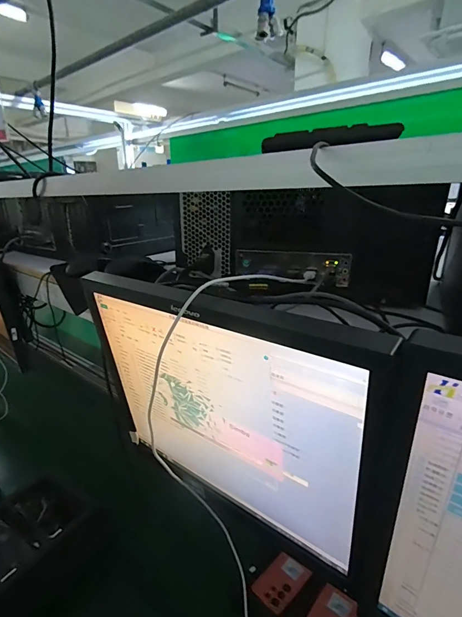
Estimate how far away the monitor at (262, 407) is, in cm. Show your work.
Edge pixels: (86, 281), (397, 349)
Physical size: about 37.0 cm
Size in the image = sqrt((397 - 86)^2 + (349 - 281)^2) = 318 px
Focal length: about 350 px
Distance = focal length * physical size / size in the image = 350 * 37.0 / 318 = 40.7 cm
